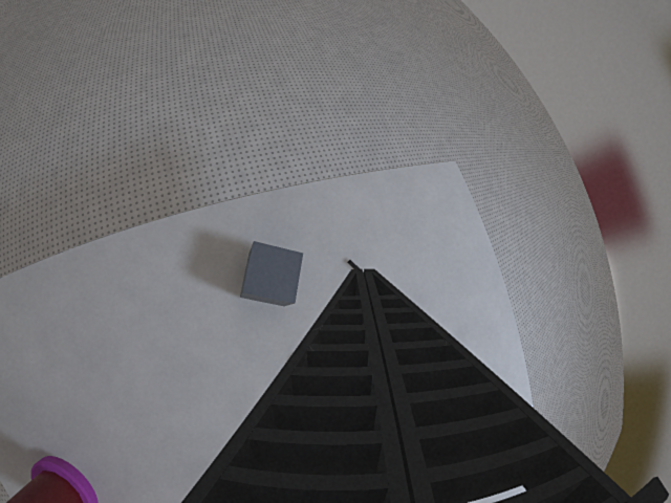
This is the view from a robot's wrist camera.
What's the depth of point (464, 308) in this frame in centimetres? -> 39
What's the depth of point (330, 118) in this frame in centimetres? -> 131
What's the depth of the block at (272, 275) in this frame in centimetres? -> 25
What's the depth of point (404, 50) in this frame in centimetres? -> 179
